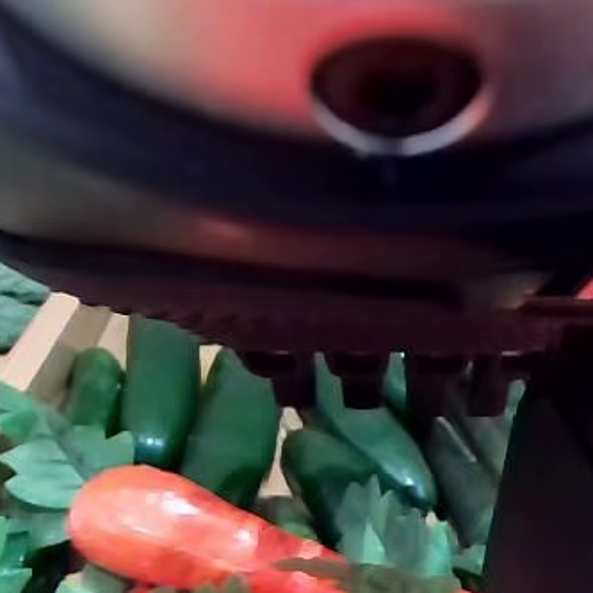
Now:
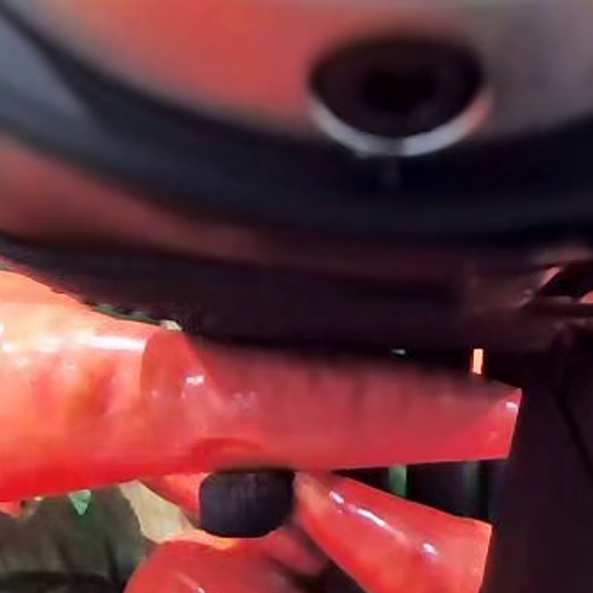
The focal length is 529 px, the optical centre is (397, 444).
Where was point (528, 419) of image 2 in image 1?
on the gripper
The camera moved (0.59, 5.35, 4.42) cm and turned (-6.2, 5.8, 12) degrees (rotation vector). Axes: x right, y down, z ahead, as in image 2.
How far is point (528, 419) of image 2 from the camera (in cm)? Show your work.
Same point in image 1: it moves with the camera, so can't triangulate
Depth ≈ 6.5 cm
